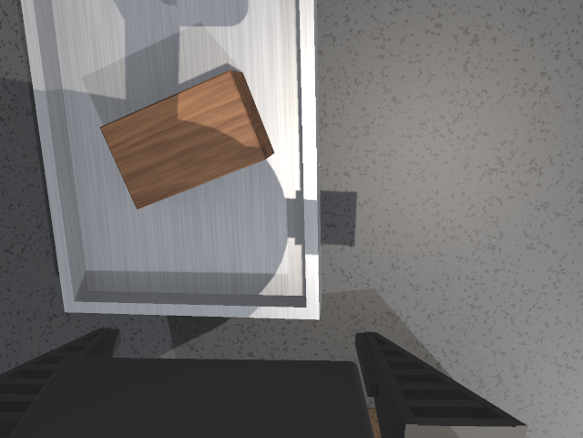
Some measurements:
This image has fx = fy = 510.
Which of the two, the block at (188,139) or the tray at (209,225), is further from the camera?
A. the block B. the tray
B
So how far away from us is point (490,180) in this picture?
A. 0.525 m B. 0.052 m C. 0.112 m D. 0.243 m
D
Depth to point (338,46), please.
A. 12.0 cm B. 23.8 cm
B
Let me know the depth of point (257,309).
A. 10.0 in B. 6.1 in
A
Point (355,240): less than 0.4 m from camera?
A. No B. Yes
B
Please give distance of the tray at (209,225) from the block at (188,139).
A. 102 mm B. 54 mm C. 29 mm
B
